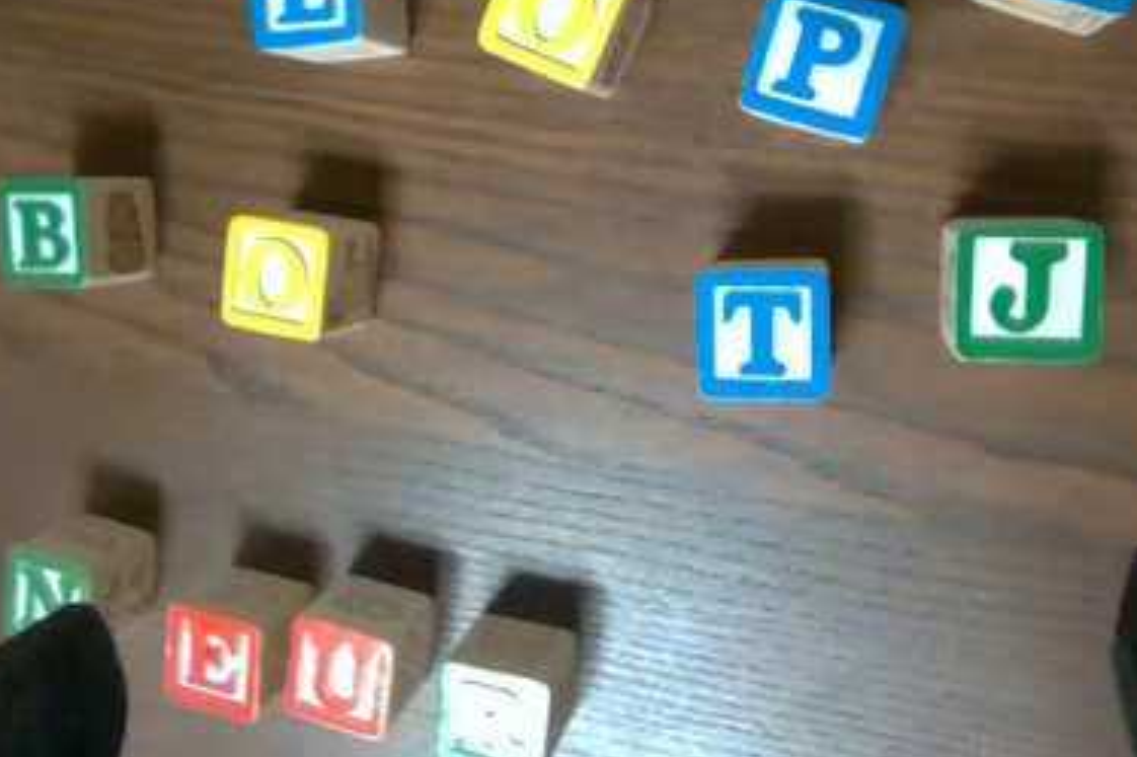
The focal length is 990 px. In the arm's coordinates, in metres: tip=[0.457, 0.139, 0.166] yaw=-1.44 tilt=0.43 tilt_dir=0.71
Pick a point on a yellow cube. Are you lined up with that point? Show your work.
Yellow cube: at (566, 19)
Spot straight below the gripper: (737, 411)
Gap right in the image ~ -0.040 m
Gap up in the image ~ 0.091 m
Image right, in the arm's axes = (cos(yaw), sin(yaw)) = (cos(-1.44), sin(-1.44)) = (0.130, -0.991)
Image up, in the arm's axes = (-sin(yaw), cos(yaw)) = (0.991, 0.130)
Move = gap right * image right + gap up * image up = -0.040 * (0.130, -0.991) + 0.091 * (0.991, 0.130) = (0.085, 0.051) m
Goal = tip + move = (0.457, 0.139) + (0.085, 0.051) = (0.542, 0.190) m
Distance to move = sqrt(0.085**2 + 0.051**2) = 0.099 m
Lined up (within 0.02 m)? 0.099 >= 0.02, so no
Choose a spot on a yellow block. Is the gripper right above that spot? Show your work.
Yellow block: at (275, 247)
Spot straight below the gripper: (737, 411)
Gap right in the image ~ -0.120 m
Gap up in the image ~ 0.037 m
Image right, in the arm's axes = (cos(yaw), sin(yaw)) = (cos(-1.44), sin(-1.44)) = (0.130, -0.991)
Image up, in the arm's axes = (-sin(yaw), cos(yaw)) = (0.991, 0.130)
Move = gap right * image right + gap up * image up = -0.120 * (0.130, -0.991) + 0.037 * (0.991, 0.130) = (0.021, 0.124) m
Goal = tip + move = (0.457, 0.139) + (0.021, 0.124) = (0.478, 0.263) m
Distance to move = sqrt(0.021**2 + 0.124**2) = 0.126 m
Lined up (within 0.02 m)? 0.126 >= 0.02, so no
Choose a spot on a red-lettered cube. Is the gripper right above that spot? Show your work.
Red-lettered cube: at (363, 630)
Spot straight below the gripper: (737, 411)
Gap right in the image ~ -0.101 m
Gap up in the image ~ -0.066 m
Image right, in the arm's axes = (cos(yaw), sin(yaw)) = (cos(-1.44), sin(-1.44)) = (0.130, -0.991)
Image up, in the arm's axes = (-sin(yaw), cos(yaw)) = (0.991, 0.130)
Move = gap right * image right + gap up * image up = -0.101 * (0.130, -0.991) + (-0.066) * (0.991, 0.130) = (-0.079, 0.092) m
Goal = tip + move = (0.457, 0.139) + (-0.079, 0.092) = (0.378, 0.231) m
Distance to move = sqrt((-0.079)**2 + 0.092**2) = 0.121 m
Lined up (within 0.02 m)? 0.121 >= 0.02, so no
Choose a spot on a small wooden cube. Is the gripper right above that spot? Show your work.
Small wooden cube: at (71, 220)
Spot straight below the gripper: (737, 411)
Gap right in the image ~ -0.184 m
Gap up in the image ~ 0.044 m
Image right, in the arm's axes = (cos(yaw), sin(yaw)) = (cos(-1.44), sin(-1.44)) = (0.130, -0.991)
Image up, in the arm's axes = (-sin(yaw), cos(yaw)) = (0.991, 0.130)
Move = gap right * image right + gap up * image up = -0.184 * (0.130, -0.991) + 0.044 * (0.991, 0.130) = (0.020, 0.188) m
Goal = tip + move = (0.457, 0.139) + (0.020, 0.188) = (0.477, 0.327) m
Distance to move = sqrt(0.020**2 + 0.188**2) = 0.189 m
Lined up (within 0.02 m)? 0.189 >= 0.02, so no
